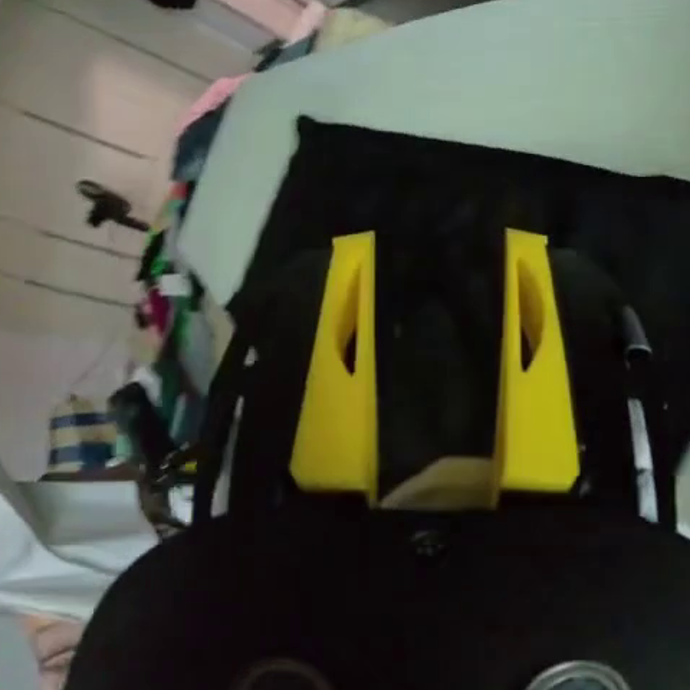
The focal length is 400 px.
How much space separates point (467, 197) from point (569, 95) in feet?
0.357

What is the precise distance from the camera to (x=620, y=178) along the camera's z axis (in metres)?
0.187

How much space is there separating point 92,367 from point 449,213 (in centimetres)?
376.6

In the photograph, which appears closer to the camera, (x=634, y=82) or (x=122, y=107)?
(x=634, y=82)

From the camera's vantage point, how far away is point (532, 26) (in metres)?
0.233

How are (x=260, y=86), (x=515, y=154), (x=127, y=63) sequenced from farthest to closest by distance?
(x=127, y=63) > (x=260, y=86) > (x=515, y=154)

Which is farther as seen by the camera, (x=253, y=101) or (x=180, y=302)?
(x=180, y=302)

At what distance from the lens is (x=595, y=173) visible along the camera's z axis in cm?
19.9

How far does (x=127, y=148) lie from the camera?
2.975 meters

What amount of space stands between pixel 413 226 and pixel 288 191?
268 millimetres

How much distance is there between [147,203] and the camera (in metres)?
3.314

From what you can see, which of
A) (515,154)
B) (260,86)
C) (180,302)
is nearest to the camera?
(515,154)

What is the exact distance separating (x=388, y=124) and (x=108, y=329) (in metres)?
3.822

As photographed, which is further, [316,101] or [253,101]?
[253,101]

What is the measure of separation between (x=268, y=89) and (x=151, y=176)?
3.115m

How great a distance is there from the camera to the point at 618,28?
0.575 ft

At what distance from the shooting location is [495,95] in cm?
26.5

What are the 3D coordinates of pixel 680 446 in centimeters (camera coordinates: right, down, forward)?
(16.8, 6.6, 16.4)

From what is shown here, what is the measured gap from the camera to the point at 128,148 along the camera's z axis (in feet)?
9.792

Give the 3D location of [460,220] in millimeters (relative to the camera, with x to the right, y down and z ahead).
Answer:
(83, -89, 275)

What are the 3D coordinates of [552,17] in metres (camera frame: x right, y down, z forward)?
(0.157, -0.256, 0.217)

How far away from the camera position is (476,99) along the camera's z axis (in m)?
0.281

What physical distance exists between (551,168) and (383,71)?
27.7 cm
